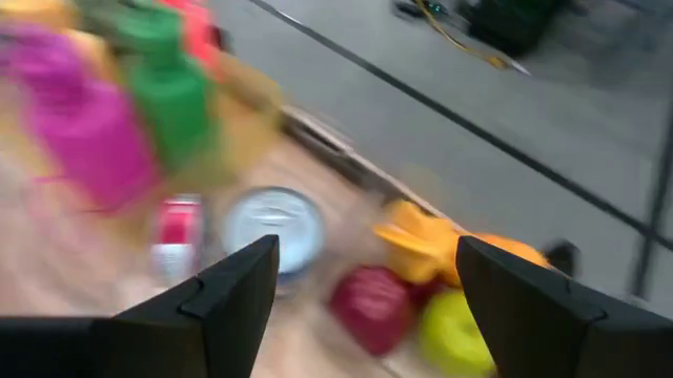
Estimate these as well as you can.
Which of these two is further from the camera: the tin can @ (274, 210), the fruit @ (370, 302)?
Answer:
the tin can
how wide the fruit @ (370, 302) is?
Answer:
around 6.8 cm
